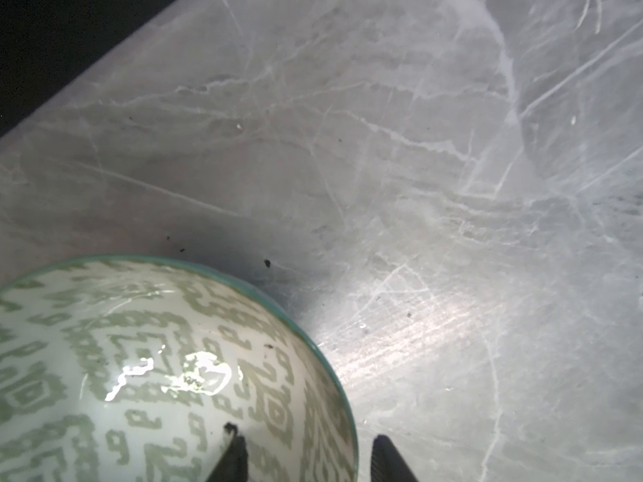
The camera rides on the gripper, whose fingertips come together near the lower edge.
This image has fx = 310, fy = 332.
Tell me which way, left or right, the TCP should go for the pale green patterned bowl at (118, 412).
Answer:
left
How far away does the pale green patterned bowl at (118, 412) sit from the point where this was shot (mm)? Leave out the unit.
Answer:
134
